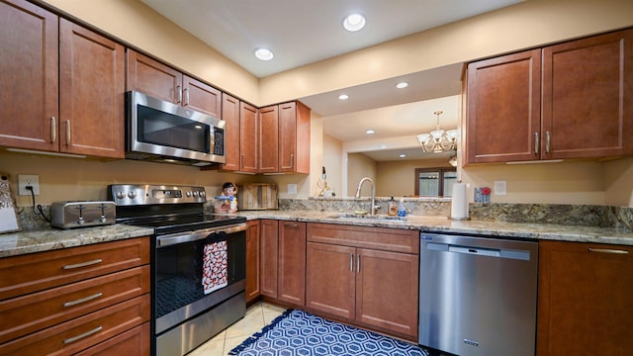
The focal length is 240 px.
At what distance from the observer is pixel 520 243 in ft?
4.79

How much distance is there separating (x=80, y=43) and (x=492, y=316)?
3050 millimetres

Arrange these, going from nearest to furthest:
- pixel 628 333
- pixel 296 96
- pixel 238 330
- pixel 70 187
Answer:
pixel 628 333 < pixel 70 187 < pixel 238 330 < pixel 296 96

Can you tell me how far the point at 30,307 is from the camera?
106 centimetres

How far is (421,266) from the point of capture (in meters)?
1.72

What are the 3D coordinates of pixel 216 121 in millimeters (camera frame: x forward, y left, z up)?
(2275, 937, 531)

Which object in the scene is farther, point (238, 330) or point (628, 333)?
point (238, 330)

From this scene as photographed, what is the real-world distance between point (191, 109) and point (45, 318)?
1603mm

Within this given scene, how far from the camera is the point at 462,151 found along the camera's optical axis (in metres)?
2.12

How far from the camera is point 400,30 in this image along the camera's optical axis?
2.00 m

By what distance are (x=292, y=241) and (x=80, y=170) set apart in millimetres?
1657

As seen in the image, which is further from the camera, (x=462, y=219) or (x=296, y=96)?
(x=296, y=96)

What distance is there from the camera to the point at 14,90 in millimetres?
1256

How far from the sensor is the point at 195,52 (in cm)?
215

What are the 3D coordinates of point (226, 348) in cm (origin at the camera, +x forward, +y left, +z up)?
(174, 64, -122)

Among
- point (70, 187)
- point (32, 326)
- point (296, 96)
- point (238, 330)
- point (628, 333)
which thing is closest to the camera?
point (32, 326)

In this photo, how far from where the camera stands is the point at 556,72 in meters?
1.65

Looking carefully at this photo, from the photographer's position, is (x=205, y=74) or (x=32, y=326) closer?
(x=32, y=326)

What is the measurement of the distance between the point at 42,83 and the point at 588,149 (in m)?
3.31

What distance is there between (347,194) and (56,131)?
559 cm

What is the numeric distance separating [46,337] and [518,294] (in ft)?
8.07

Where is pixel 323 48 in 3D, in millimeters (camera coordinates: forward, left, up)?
(2293, -70, 1214)

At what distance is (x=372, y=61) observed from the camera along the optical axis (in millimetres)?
2209
